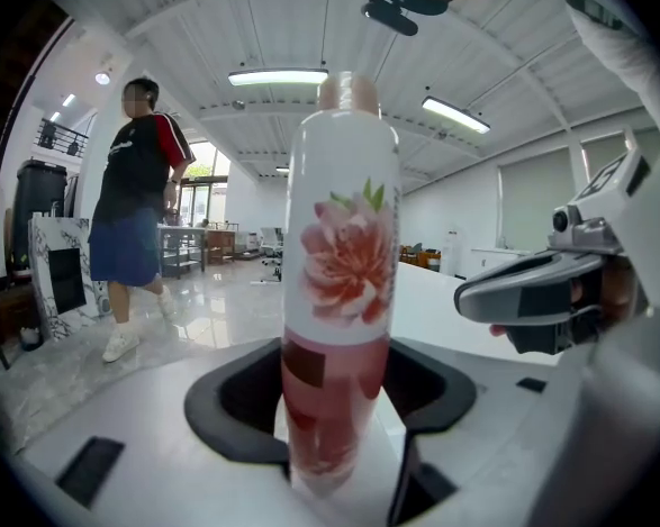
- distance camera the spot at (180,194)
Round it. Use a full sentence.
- The image puts the spot at (180,194) at a depth of 5.2 m.
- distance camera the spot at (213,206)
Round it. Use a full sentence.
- The image puts the spot at (213,206) at a depth of 5.5 m.
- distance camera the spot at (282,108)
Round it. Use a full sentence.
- The image puts the spot at (282,108) at a depth of 2.3 m.
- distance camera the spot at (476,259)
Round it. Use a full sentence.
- The image puts the spot at (476,259) at a depth of 3.1 m.
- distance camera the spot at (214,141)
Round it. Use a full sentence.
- The image puts the spot at (214,141) at a depth of 3.0 m.
